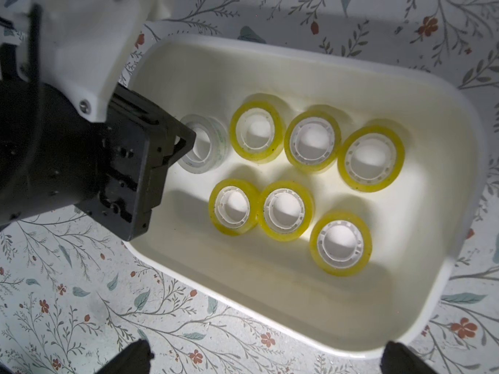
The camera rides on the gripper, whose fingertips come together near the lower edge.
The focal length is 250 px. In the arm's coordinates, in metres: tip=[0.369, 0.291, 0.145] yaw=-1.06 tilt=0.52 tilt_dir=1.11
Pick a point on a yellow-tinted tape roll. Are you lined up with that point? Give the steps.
Yellow-tinted tape roll: at (341, 261)
Where the gripper would land: (317, 271)
Error right in the picture ≈ 0.021 m
Error up in the picture ≈ 0.011 m
Picture right, in the arm's axes = (cos(yaw), sin(yaw)) = (cos(-1.06), sin(-1.06)) = (0.489, -0.872)
Picture up, in the arm's axes = (-sin(yaw), cos(yaw)) = (0.872, 0.489)
Move = error right * picture right + error up * picture up = 0.021 * (0.489, -0.872) + 0.011 * (0.872, 0.489) = (0.020, -0.013) m
Target = tip + move = (0.369, 0.291) + (0.020, -0.013) = (0.389, 0.278) m
Length of the move = sqrt(0.020^2 + (-0.013)^2) = 0.024 m
Lined up (within 0.02 m)? 0.024 >= 0.02, so no
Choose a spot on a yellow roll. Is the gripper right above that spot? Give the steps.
Yellow roll: at (366, 177)
Where the gripper would land: (317, 271)
Error right in the picture ≈ 0.038 m
Error up in the picture ≈ 0.075 m
Picture right, in the arm's axes = (cos(yaw), sin(yaw)) = (cos(-1.06), sin(-1.06)) = (0.489, -0.872)
Picture up, in the arm's axes = (-sin(yaw), cos(yaw)) = (0.872, 0.489)
Move = error right * picture right + error up * picture up = 0.038 * (0.489, -0.872) + 0.075 * (0.872, 0.489) = (0.084, 0.004) m
Target = tip + move = (0.369, 0.291) + (0.084, 0.004) = (0.453, 0.295) m
Length of the move = sqrt(0.084^2 + 0.004^2) = 0.084 m
Lined up (within 0.02 m)? 0.084 >= 0.02, so no
